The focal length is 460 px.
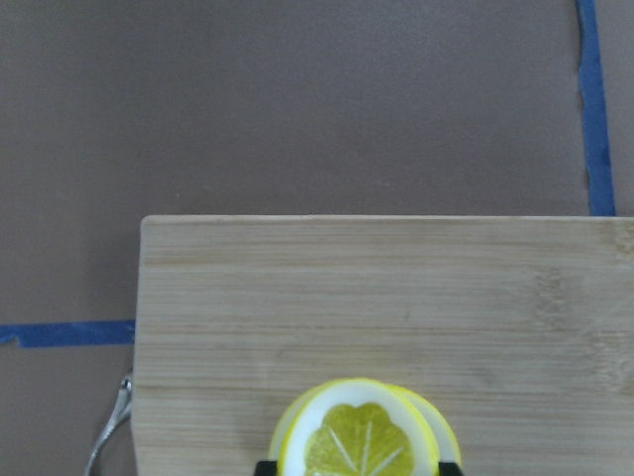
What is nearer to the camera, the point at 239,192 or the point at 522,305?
the point at 522,305

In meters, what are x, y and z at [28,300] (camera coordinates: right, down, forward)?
(-0.125, 0.028, 0.197)

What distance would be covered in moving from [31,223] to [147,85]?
0.258ft

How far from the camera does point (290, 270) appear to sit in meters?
0.178

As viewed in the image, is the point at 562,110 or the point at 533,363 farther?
the point at 562,110

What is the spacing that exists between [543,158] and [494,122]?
2.5 cm

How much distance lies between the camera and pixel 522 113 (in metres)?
0.194

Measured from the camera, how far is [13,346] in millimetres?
195

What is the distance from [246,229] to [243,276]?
0.060 feet

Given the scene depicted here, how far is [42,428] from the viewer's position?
0.192 m

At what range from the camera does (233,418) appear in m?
0.174

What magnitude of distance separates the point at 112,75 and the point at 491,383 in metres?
0.204

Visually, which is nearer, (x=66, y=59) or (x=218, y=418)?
(x=218, y=418)

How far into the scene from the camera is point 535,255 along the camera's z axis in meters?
0.174

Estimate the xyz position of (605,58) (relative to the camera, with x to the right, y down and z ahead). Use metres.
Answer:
(0.123, -0.076, 0.195)

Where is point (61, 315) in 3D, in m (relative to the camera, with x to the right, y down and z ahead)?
(-0.110, 0.034, 0.195)

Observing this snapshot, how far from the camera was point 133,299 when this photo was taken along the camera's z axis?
194mm

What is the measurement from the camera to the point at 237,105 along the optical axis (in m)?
0.200

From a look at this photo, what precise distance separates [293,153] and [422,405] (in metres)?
0.112

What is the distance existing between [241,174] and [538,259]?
0.408 ft

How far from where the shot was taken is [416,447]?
12.9 cm
